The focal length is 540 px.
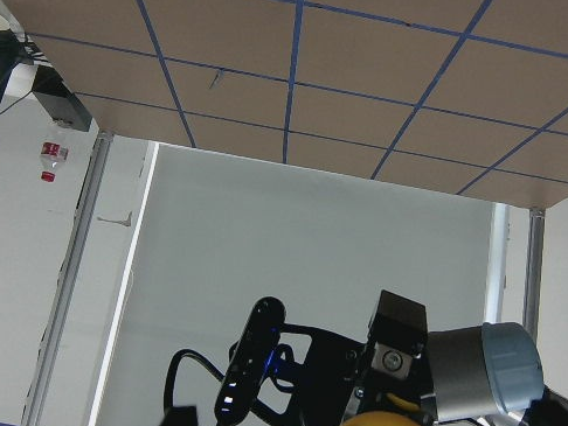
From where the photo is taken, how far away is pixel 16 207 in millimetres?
2499

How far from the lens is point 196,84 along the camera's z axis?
1084 mm

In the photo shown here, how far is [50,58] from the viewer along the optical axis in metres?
1.093

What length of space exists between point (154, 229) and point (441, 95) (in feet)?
5.878

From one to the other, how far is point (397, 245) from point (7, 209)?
1746mm

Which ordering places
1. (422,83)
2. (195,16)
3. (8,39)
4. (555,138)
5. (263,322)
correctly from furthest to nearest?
(8,39) > (555,138) > (422,83) > (195,16) > (263,322)

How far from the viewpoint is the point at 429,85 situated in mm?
922

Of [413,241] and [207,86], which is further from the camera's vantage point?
[413,241]

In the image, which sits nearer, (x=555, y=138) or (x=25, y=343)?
(x=555, y=138)

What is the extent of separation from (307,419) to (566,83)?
727mm

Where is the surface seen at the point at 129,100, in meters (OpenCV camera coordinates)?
(-0.340, -0.247, 1.226)

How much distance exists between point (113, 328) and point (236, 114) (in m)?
1.554

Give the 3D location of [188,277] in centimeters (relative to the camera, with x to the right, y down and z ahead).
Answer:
(-42.1, 28.6, 244.6)

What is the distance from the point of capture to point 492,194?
141.2cm

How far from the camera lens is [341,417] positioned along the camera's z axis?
348 millimetres

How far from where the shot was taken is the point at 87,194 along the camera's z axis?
1.390 metres

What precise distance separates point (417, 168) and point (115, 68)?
0.720m

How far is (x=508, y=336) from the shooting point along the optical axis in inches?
17.60

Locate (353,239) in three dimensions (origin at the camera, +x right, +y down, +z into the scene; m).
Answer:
(0.314, 0.121, 2.436)

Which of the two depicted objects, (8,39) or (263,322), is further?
(8,39)

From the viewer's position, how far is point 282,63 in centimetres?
94.5

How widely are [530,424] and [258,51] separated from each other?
0.852 metres

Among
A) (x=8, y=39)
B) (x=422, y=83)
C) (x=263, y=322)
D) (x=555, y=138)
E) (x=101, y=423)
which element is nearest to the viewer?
(x=263, y=322)
